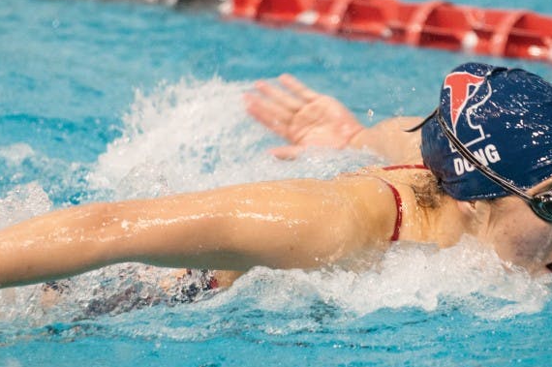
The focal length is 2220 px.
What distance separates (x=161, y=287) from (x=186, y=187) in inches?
60.9

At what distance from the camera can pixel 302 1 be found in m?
13.1

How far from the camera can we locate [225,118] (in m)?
9.24

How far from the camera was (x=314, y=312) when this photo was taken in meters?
6.46

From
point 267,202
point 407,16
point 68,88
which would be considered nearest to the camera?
point 267,202

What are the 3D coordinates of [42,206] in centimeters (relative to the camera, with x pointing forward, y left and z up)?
(752, 79, -8)

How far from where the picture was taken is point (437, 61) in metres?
11.8

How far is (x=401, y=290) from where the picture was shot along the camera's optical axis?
20.9 feet

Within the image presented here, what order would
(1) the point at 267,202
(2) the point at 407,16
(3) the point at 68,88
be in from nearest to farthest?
1. (1) the point at 267,202
2. (3) the point at 68,88
3. (2) the point at 407,16

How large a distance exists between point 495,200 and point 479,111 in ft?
0.84

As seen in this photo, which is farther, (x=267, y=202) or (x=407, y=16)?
(x=407, y=16)

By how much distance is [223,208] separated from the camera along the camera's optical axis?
18.0 feet

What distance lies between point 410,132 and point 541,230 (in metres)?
1.26

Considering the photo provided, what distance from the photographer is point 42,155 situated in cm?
905

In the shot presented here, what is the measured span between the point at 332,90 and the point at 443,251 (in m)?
4.59

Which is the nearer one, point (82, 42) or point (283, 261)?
point (283, 261)

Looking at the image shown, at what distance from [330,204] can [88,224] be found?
2.42 feet

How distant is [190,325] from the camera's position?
648cm

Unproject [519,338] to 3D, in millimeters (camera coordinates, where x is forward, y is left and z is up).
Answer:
(6413, -703, -448)

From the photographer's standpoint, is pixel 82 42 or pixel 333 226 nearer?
pixel 333 226

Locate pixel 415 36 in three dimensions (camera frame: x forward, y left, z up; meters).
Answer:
(12.26, -0.77, 0.81)

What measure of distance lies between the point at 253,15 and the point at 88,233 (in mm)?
7710

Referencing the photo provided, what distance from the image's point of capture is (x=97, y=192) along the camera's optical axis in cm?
828
